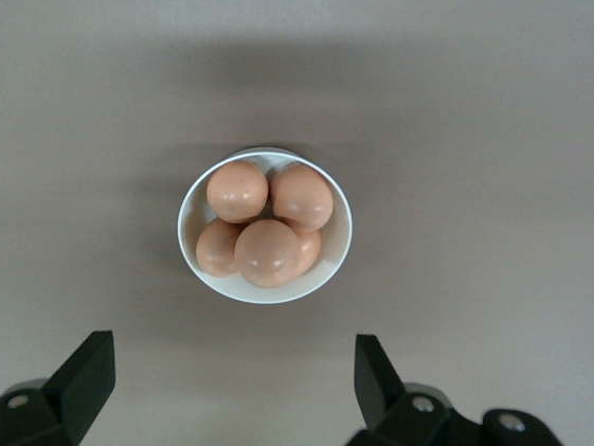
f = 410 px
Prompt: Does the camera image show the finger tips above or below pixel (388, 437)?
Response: above

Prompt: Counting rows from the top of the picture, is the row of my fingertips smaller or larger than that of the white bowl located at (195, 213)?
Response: larger

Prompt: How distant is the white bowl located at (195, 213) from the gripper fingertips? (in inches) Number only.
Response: 5.5

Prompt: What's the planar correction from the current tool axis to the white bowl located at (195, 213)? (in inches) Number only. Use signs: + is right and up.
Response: [-1.5, +1.2]

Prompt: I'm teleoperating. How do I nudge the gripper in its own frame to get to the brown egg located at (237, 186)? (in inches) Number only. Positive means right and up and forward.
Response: [-0.2, +2.1, +3.9]

